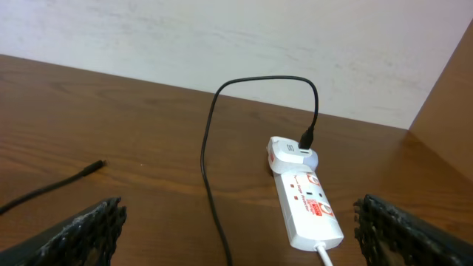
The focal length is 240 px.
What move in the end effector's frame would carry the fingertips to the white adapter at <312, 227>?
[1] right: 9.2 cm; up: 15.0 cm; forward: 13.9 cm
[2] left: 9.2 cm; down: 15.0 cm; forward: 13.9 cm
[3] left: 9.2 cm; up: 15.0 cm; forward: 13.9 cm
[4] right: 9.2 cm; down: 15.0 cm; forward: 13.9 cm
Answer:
4
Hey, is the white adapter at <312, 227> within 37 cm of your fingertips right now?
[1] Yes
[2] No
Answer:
1
